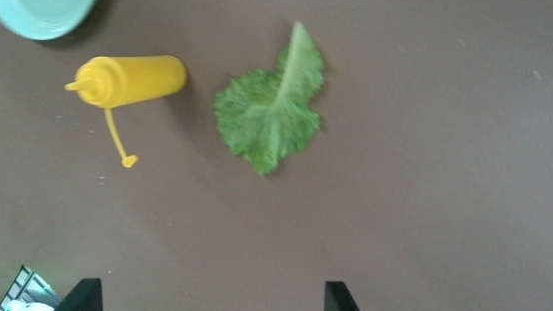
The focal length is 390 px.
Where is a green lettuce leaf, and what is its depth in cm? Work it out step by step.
Position in the image: (267, 122)
Edge pixels: (230, 148), (323, 65)
Size in pixels = √((323 - 230)² + (148 - 65)²) = 125 px
Physical size ≈ 14.4 cm
Depth = focal length · physical size / size in pixels = 390 · 14.4 / 125 = 44.9 cm
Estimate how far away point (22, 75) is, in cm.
56.4
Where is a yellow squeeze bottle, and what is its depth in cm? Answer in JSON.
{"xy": [109, 82], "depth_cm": 34.7}
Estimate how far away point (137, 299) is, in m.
0.591
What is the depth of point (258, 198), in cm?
48.5
